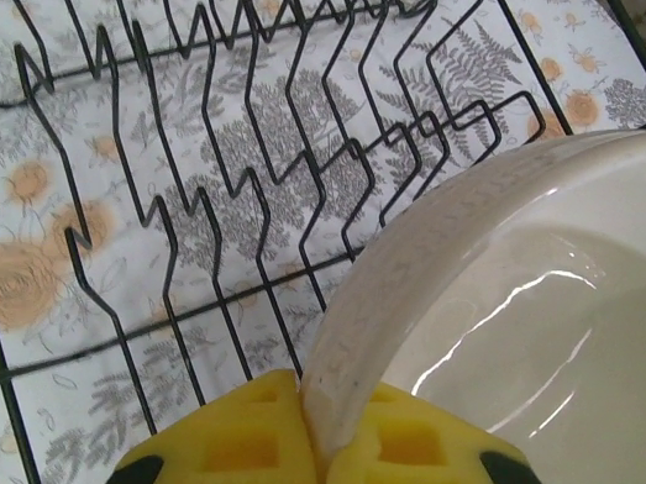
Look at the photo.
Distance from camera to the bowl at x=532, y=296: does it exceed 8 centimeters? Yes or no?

Yes

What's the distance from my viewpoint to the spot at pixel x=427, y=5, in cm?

35.4 centimeters

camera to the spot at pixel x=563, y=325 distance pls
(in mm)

126 millimeters

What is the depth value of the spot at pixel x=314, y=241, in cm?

29.6 centimeters

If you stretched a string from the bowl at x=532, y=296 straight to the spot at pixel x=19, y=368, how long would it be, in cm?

24.4 centimeters

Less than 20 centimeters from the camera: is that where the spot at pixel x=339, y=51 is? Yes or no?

No

